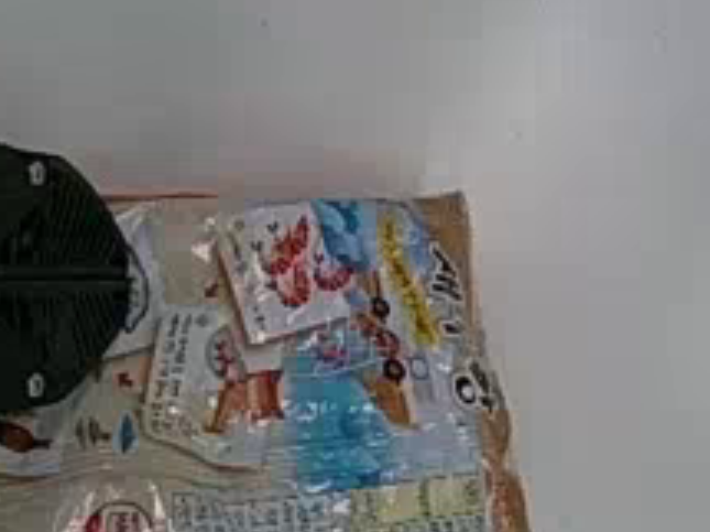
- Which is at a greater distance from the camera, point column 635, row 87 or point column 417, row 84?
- point column 635, row 87
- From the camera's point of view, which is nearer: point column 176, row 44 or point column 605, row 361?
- point column 176, row 44
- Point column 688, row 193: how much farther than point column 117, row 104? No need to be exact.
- 5 in
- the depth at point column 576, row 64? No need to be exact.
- 12 in
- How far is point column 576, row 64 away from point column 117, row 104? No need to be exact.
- 8 in
